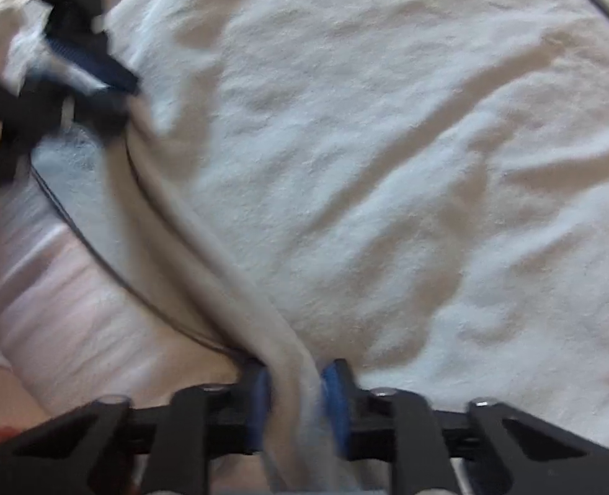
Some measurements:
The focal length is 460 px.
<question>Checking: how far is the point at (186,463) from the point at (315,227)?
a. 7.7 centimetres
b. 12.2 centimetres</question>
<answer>b</answer>
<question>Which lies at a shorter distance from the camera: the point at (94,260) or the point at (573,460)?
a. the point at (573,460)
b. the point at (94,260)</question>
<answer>a</answer>
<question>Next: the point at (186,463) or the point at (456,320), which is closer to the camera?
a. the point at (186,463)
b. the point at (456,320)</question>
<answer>a</answer>
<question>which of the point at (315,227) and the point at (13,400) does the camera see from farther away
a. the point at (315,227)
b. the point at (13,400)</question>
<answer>a</answer>
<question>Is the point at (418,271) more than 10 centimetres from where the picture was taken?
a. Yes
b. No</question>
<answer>a</answer>
